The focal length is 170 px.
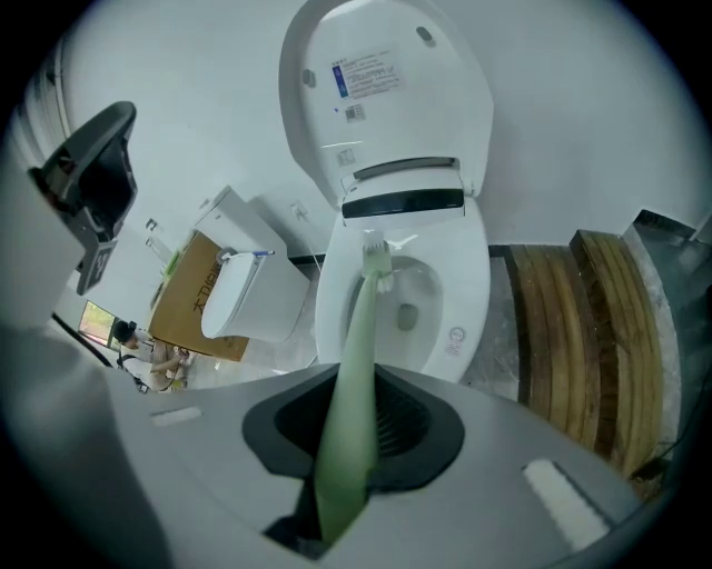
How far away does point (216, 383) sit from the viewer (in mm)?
931

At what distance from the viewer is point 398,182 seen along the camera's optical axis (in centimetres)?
36.9

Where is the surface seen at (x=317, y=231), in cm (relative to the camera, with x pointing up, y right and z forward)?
(26.3, -21.6, 84.1)

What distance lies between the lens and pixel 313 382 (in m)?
0.077

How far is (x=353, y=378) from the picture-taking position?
0.088 meters

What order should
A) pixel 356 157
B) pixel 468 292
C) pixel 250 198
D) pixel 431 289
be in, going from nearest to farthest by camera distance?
pixel 468 292 → pixel 356 157 → pixel 431 289 → pixel 250 198

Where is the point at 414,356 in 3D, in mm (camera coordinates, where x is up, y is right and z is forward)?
(-225, 167, 469)

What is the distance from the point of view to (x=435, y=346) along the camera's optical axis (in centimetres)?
26.2

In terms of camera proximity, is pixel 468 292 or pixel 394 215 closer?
pixel 468 292

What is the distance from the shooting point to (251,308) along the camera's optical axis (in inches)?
26.10

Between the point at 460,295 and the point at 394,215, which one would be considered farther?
the point at 394,215

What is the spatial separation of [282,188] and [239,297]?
1.619ft

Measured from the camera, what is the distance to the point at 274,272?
2.519 feet

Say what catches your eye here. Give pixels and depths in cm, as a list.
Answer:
- handle [354,379]: 8.8 cm

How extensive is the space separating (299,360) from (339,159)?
2.897 ft

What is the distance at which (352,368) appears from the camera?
0.094m

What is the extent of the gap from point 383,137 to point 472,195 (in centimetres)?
24.0

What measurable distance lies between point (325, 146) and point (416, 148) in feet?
0.734
